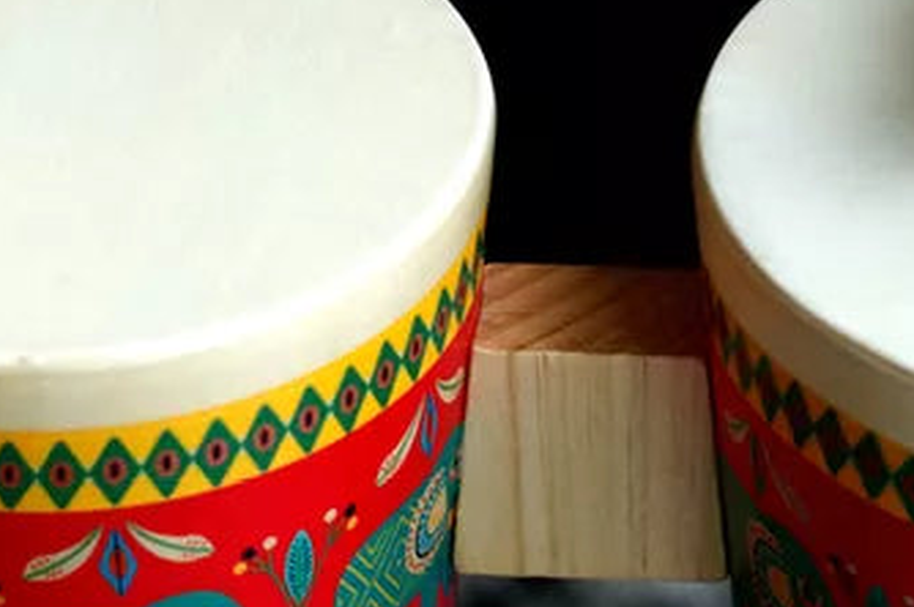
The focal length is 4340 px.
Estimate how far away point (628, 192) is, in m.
0.766
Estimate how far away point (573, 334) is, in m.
0.664
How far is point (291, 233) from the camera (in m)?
0.608
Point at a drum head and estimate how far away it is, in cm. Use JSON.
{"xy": [69, 138], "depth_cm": 63.0}
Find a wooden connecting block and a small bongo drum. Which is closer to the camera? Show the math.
Wooden connecting block: pixel (589, 427), depth ≈ 67.0 cm
Small bongo drum: pixel (86, 375), depth ≈ 58.8 cm
Compare the depths: 58.8 < 67.0
Closer to the camera: small bongo drum
